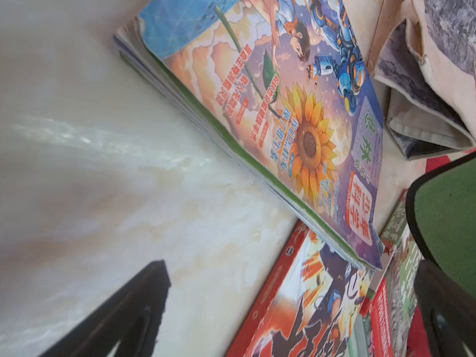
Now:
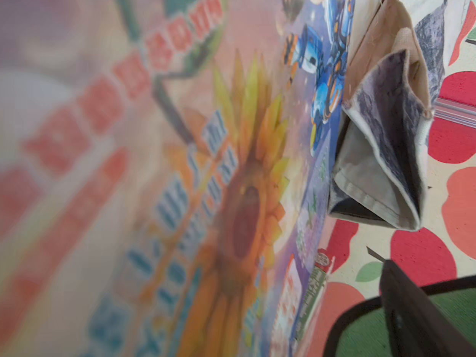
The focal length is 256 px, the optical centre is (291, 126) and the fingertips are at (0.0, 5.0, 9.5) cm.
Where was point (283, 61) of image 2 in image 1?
[308, 78]
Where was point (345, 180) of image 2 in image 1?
[401, 125]
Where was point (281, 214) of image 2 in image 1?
[332, 146]
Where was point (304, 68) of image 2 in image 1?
[323, 74]
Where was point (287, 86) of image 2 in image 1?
[314, 87]
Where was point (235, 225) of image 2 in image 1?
[304, 144]
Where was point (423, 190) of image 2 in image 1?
[459, 112]
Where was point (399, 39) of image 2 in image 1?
[402, 11]
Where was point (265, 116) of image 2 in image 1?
[306, 103]
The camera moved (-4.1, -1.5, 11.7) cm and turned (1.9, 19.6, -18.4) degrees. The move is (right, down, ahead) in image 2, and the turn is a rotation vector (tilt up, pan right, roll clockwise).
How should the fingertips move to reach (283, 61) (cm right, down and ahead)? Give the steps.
Match in image 1: (308, 78)
Lens distortion: small, but non-square pixels can throw off triangulation
Depth by eye: about 9.2 cm
Right of the camera = (x - centre x) * depth / focal length = (283 - 291) * 9.2 / 256 = -0.3 cm
Down from the camera = (y - centre y) * depth / focal length = (61 - 126) * 9.2 / 256 = -2.3 cm
From the fingertips = (right, down, depth) - fingertips = (-0.3, -2.3, 9.2) - (0.0, 5.0, 9.5) = (-0.3, -7.3, -0.3) cm
Is that point where the fingertips would close? no
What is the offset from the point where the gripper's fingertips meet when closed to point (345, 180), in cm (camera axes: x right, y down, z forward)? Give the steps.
Match in image 1: (401, 125)
Lens distortion: small
Corrected for the turn = (401, 125) rotated by (-1.9, -19.6, 18.4) degrees = (303, 152)
Parallax in x = 303 - 345 = -42 px
Pixels from centre = 303 - 291 = 12 px
Depth = (focal length * move right - pixels from centre * move ahead) / parallax = (256 * (-4.1) - 12 * 11.7) / (-42) = (-1049.6 - 140.4) / (-42) = -1190 / (-42) = 28.3 cm
Right of the camera: about 6.0 cm
Down from the camera: about 5.6 cm
From the fingertips = (right, down, depth) - fingertips = (6.0, 5.6, 28.3) - (0.0, 5.0, 9.5) = (6.0, 0.6, 18.8) cm
Is that point where the fingertips would close? no
